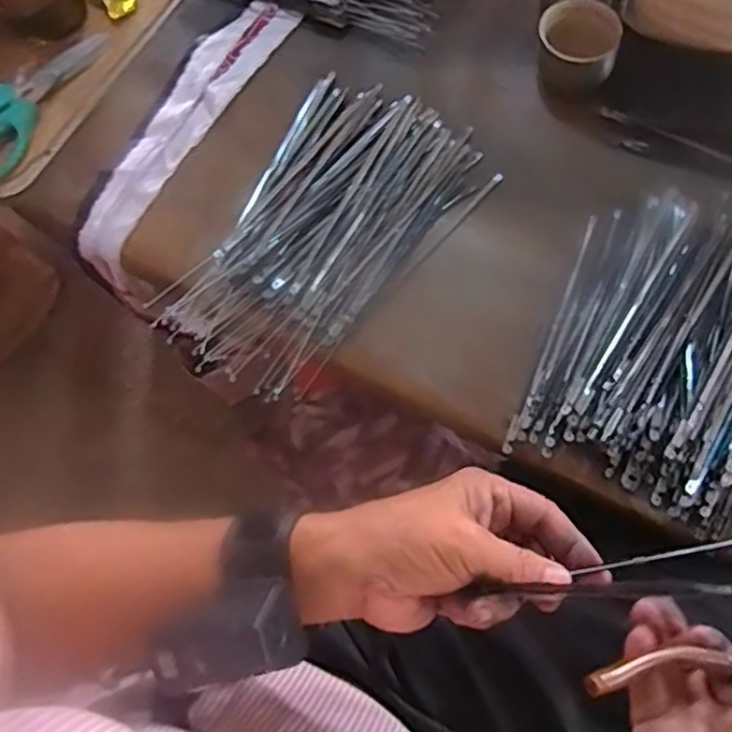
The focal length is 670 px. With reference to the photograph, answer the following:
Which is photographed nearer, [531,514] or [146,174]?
[531,514]

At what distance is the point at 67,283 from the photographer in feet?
4.305

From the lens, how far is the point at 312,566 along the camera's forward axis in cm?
32.5

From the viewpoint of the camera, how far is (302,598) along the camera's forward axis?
1.082 ft

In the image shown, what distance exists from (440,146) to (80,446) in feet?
3.151

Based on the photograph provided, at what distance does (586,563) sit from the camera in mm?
323

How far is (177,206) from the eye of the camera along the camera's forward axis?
56.7 cm

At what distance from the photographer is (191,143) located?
57.8cm

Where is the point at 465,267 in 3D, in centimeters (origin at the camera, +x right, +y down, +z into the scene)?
(7.9, -7.7, 51.2)

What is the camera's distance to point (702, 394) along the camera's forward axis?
0.419 meters

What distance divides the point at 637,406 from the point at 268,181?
0.328 meters

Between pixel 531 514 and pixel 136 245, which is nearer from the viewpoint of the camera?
pixel 531 514

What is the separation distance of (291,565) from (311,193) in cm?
29.9

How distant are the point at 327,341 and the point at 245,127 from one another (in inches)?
8.44

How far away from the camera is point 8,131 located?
610 millimetres

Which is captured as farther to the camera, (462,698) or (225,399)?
(225,399)

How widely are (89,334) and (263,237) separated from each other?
0.846 m

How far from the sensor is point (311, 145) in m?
0.545

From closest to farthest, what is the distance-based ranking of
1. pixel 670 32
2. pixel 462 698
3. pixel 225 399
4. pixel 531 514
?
pixel 531 514 → pixel 462 698 → pixel 670 32 → pixel 225 399

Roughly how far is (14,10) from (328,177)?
316 mm

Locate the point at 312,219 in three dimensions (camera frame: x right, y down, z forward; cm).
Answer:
(-3.9, -11.3, 51.5)

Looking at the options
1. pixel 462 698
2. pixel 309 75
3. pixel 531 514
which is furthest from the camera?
pixel 309 75

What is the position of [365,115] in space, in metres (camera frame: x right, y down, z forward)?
(0.001, -0.209, 0.554)
